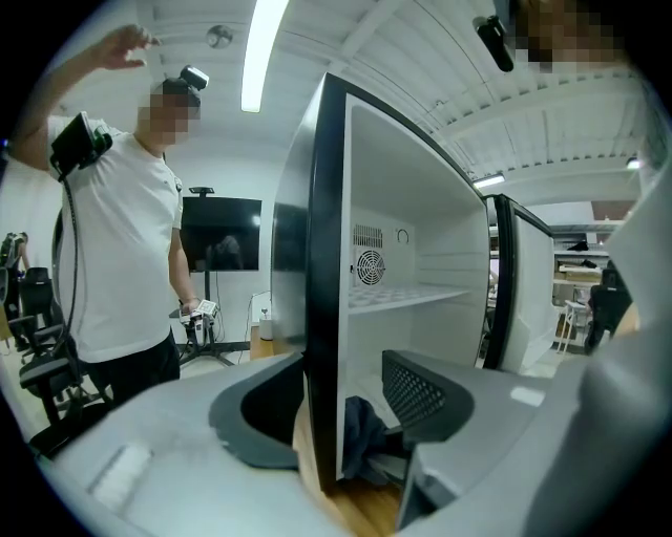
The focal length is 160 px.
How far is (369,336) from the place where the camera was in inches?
15.05

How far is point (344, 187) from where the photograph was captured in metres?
0.106

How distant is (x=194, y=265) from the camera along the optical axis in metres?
1.157

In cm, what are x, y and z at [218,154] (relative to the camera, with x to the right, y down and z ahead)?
(-158.6, -153.5, 146.0)

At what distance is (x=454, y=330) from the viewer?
338mm

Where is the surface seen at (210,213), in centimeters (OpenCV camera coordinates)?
(-124.1, -56.6, 119.9)

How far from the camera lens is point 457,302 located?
33.7 cm

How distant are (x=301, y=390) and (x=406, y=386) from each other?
6.3 centimetres

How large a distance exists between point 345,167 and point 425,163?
0.155m

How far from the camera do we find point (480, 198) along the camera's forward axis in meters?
0.257

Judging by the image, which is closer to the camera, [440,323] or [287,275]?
[287,275]

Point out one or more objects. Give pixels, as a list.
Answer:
- cloth [363,435]

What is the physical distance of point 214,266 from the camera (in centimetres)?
124.3

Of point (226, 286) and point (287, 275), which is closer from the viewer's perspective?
point (287, 275)

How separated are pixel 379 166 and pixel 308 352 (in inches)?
9.37

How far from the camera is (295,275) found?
108 mm

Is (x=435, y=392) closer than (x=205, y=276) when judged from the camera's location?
Yes

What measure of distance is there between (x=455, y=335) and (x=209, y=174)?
8.545ft
